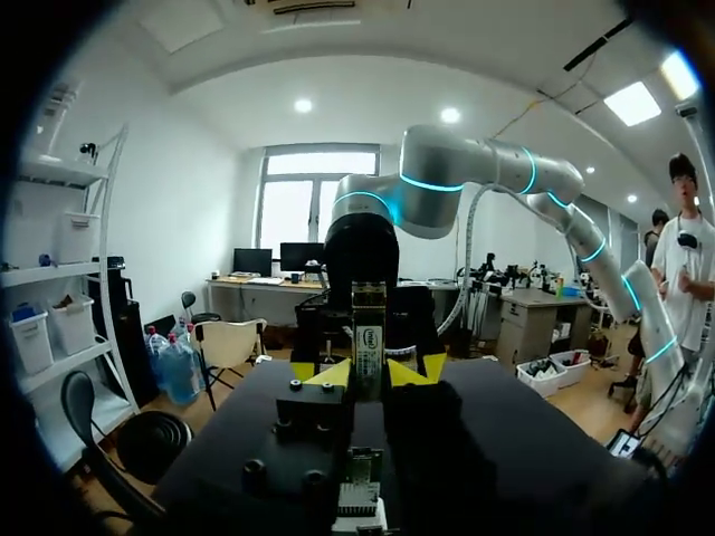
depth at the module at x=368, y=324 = 0.1 metres
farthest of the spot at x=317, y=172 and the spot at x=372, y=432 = the spot at x=317, y=172
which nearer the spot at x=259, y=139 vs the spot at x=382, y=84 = the spot at x=382, y=84
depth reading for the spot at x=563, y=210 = 0.4 metres
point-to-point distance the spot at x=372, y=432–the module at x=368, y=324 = 0.3 metres
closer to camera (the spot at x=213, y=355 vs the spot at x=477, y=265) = the spot at x=213, y=355
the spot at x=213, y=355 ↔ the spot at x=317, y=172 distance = 2.6 metres
